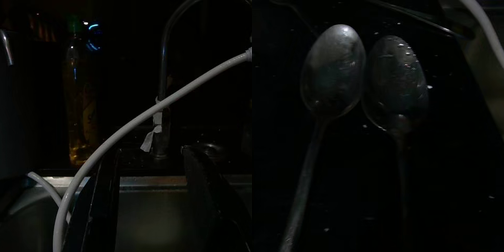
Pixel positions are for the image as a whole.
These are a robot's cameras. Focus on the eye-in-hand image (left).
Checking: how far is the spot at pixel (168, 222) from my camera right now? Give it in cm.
40.0 centimeters
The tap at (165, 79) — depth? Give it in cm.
37.9 centimeters
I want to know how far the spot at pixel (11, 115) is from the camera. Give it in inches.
13.7 inches
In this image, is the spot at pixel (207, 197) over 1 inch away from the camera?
yep
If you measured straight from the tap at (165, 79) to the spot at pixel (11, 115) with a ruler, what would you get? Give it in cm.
26.3 centimeters
